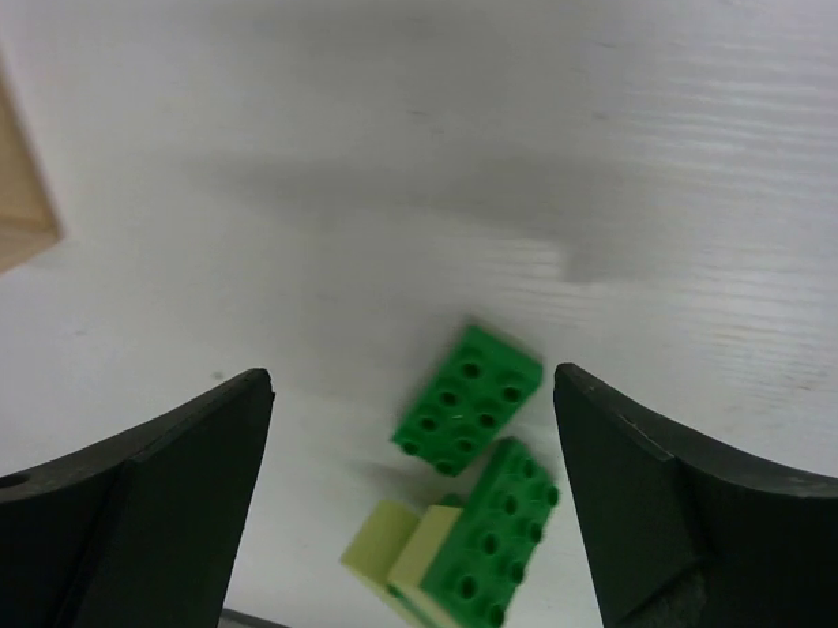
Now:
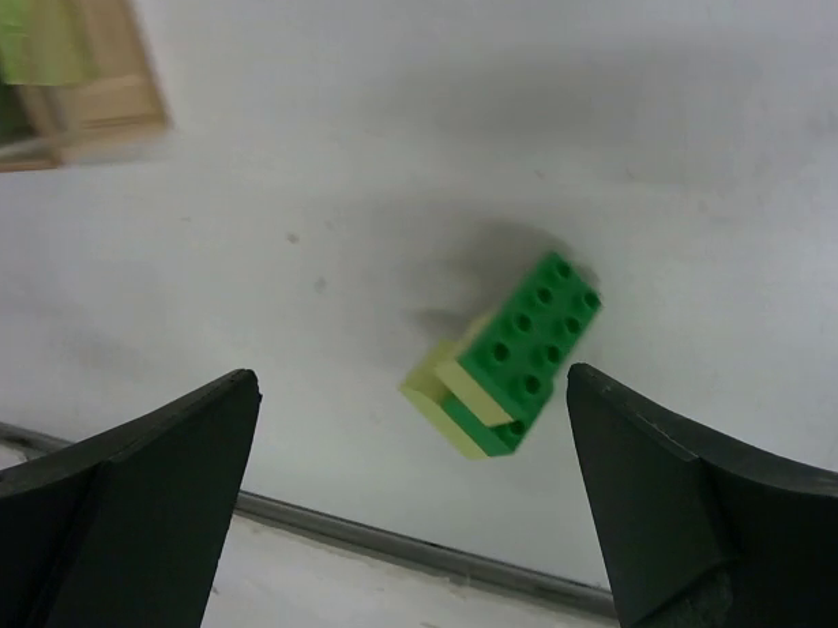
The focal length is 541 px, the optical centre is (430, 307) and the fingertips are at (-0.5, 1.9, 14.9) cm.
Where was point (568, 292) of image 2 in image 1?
[532, 491]
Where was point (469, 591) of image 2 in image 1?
out of view
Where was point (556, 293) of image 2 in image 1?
[521, 498]
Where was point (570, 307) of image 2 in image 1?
[533, 511]
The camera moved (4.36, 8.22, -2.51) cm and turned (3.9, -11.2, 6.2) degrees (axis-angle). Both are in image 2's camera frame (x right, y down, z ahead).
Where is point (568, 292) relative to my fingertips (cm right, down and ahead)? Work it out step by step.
In image 1: (532, 491)
Lens distortion: small
Without the rotation = (532, 491) rotated by (-3.9, 11.2, -6.2) degrees = (675, 527)
Parallax in y = 527 - 292 = 235 px
Pixels from centre = 527 - 307 = 220 px
Depth = (focal length × move down - pixels from centre × move ahead) / parallax = (541 × 8.22 - 220 × (-2.51)) / 235 = (4447.02 - (-552.2)) / 235 = 4999.22 / 235 = 21.3 cm
Right of the camera = (x - centre x) × depth / focal length = (568 - 430) × 21.3 / 541 = 5.4 cm
Down from the camera = (y - centre y) × depth / focal length = (292 - 307) × 21.3 / 541 = -0.6 cm
From the fingertips = (right, down, depth) - fingertips = (5.4, -0.6, 21.3) - (-0.5, 1.9, 14.9) = (5.9, -2.5, 6.4) cm
Would the fingertips close on that exact spot? no
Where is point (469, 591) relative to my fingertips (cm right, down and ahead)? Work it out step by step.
In image 1: out of view, so can't triangulate
Depth by eye ≈ 35.4 cm
Right of the camera ≈ 2.6 cm
Down from the camera ≈ 18.8 cm
From the fingertips = (right, down, depth) - fingertips = (2.6, 18.8, 35.4) - (-0.5, 1.9, 14.9) = (3.1, 16.9, 20.5) cm
Would the fingertips close on that exact spot? no
